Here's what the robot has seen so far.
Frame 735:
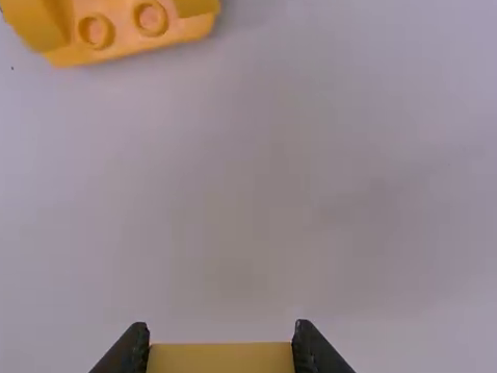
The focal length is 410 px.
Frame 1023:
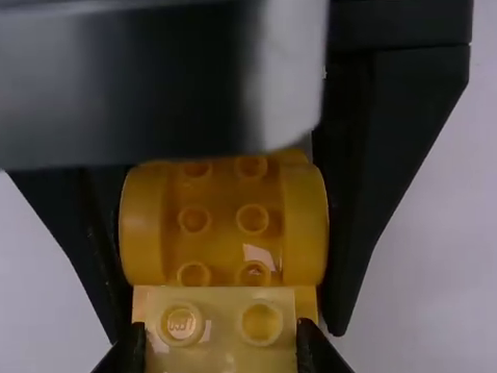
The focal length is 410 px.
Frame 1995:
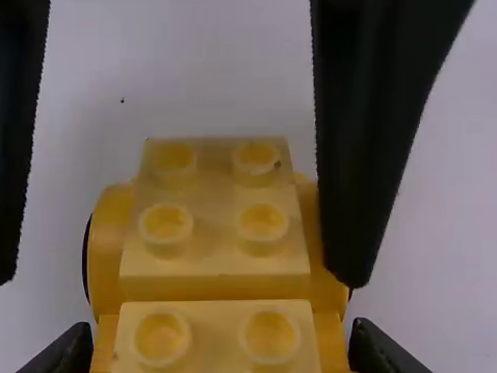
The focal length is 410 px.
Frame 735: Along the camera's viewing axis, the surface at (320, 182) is 6 inches out.
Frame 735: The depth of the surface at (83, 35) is 4 inches.
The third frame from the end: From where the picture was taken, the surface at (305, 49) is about 5 inches away.
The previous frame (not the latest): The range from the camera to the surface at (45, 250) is 5 inches.
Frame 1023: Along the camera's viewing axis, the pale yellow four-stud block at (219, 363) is 3 inches out.
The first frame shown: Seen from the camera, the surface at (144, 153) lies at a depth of 6 inches.
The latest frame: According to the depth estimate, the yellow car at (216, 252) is 3 inches from the camera.
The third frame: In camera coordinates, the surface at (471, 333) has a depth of 4 inches.
